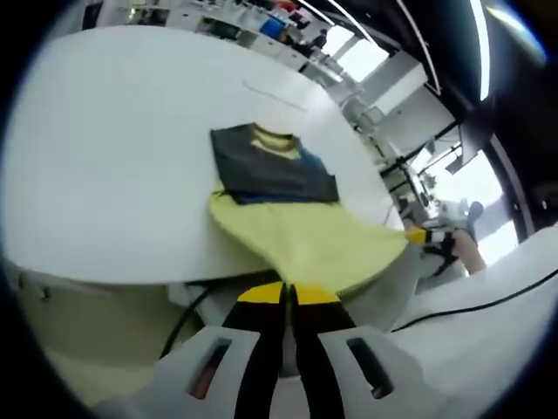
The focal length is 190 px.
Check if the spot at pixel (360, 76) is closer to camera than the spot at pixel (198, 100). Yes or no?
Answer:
no
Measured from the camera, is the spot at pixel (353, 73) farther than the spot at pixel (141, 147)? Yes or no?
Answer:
yes
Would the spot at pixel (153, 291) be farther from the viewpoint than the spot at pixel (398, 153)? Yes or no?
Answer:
no
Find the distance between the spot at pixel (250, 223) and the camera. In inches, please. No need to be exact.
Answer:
11 inches
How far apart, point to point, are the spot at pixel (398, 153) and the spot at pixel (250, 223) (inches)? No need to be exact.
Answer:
106 inches
